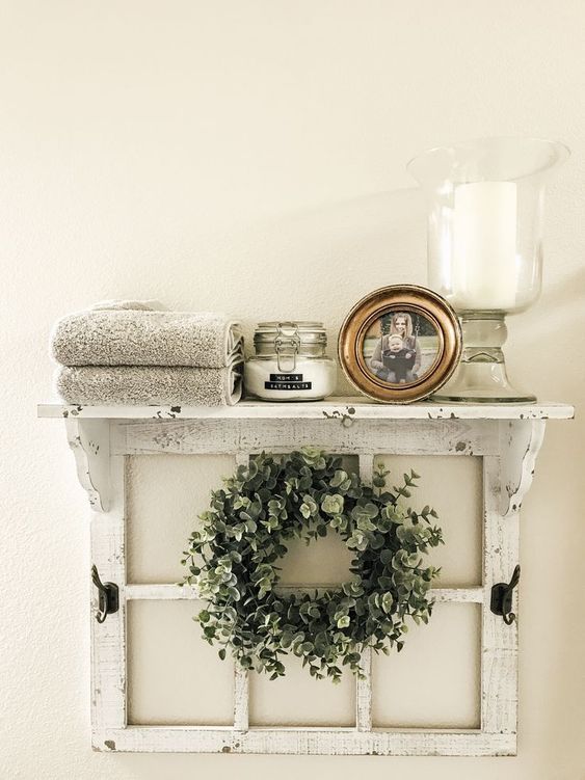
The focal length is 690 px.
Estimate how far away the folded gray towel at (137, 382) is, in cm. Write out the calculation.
Edge pixels: (56, 387), (242, 385)
Physical span ≈ 24.0 cm
Span in the image = sqrt((242 - 56)^2 + (387 - 385)^2) = 186 px
Distance from the camera = focal length * physical span / span in the image = 690 * 24.0 / 186 = 89.0 cm
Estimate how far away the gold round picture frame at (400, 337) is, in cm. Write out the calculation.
Edge pixels: (337, 343), (463, 344)
Physical span ≈ 17.0 cm
Span in the image = sqrt((463 - 337)^2 + (344 - 343)^2) = 126 px
Distance from the camera = focal length * physical span / span in the image = 690 * 17.0 / 126 = 93.1 cm
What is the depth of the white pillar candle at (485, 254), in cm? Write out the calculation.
Edge pixels: (486, 182), (485, 310)
Physical span ≈ 17.1 cm
Span in the image = sqrt((486 - 485)^2 + (310 - 182)^2) = 128 px
Distance from the camera = focal length * physical span / span in the image = 690 * 17.1 / 128 = 92.2 cm
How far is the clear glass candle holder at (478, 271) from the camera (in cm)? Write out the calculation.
Edge pixels: (488, 139), (488, 402)
Physical span ≈ 35.8 cm
Span in the image = 402 - 139 = 263 px
Distance from the camera = focal length * physical span / span in the image = 690 * 35.8 / 263 = 93.9 cm
